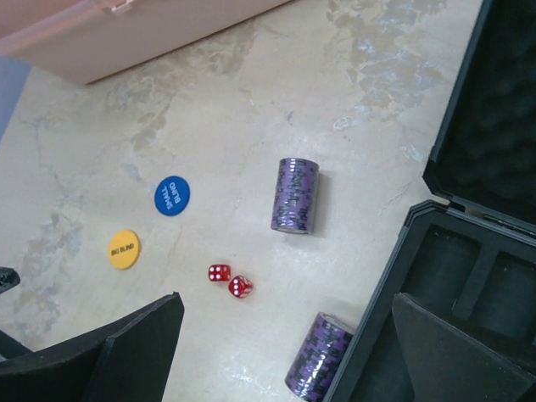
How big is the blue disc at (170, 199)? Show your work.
True size ≈ 4.8 cm
Opposite edges: (163, 214), (181, 177)
Size in the image = √((181 − 163)² + (214 − 177)²) = 41 px
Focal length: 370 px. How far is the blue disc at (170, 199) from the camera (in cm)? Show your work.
Distance from the camera = focal length × true size ÷ size in the image = 370 × 4.8 ÷ 41 = 43.3 cm
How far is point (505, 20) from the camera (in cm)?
21.8
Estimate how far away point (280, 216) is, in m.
0.346
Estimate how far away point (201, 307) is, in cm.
39.8
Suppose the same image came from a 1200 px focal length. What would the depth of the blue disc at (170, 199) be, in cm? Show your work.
Distance from the camera = focal length × true size ÷ size in the image = 1200 × 4.8 ÷ 41 = 140.5 cm
